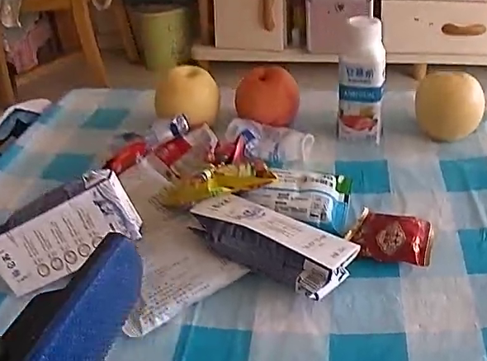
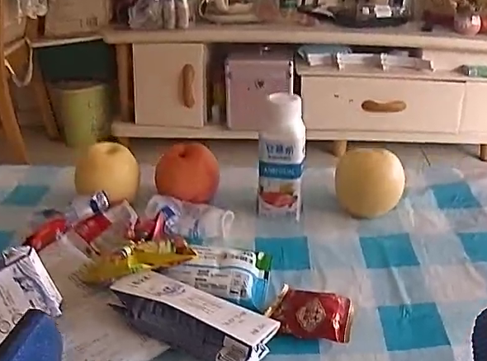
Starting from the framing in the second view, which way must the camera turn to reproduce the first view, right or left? left
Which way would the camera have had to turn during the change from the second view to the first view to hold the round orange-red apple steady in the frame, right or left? right
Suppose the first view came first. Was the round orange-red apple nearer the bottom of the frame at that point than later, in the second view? no
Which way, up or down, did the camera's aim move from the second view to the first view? down
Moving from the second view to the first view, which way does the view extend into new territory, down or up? down
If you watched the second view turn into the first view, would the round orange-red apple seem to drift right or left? right
